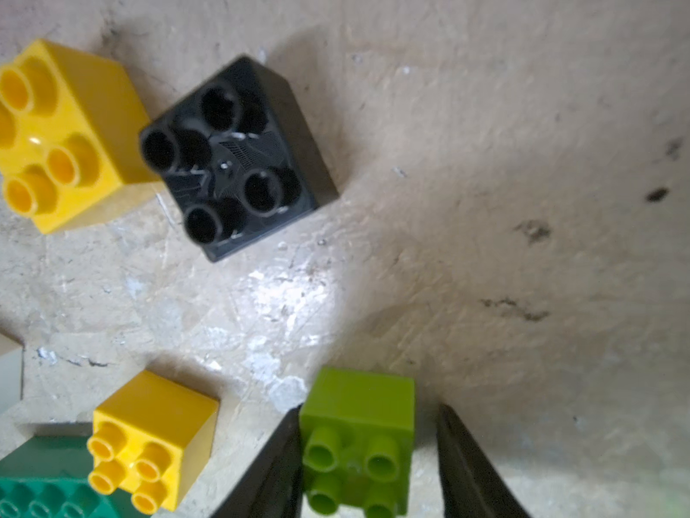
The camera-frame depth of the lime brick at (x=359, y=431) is 7.7 centimetres.
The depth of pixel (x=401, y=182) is 7.6 centimetres.
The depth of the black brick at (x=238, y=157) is 6.6 centimetres.
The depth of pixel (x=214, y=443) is 12.3 centimetres.
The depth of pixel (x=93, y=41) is 8.6 centimetres.
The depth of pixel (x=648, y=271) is 6.8 centimetres.
